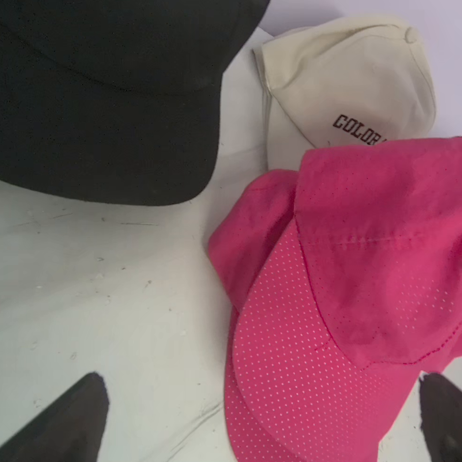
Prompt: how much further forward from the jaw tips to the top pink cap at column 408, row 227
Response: 9.0 centimetres

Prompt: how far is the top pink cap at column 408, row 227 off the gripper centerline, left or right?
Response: right by 7.9 centimetres

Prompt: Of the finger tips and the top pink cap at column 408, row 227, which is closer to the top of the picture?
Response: the top pink cap at column 408, row 227

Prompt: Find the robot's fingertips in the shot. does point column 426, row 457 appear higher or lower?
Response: lower

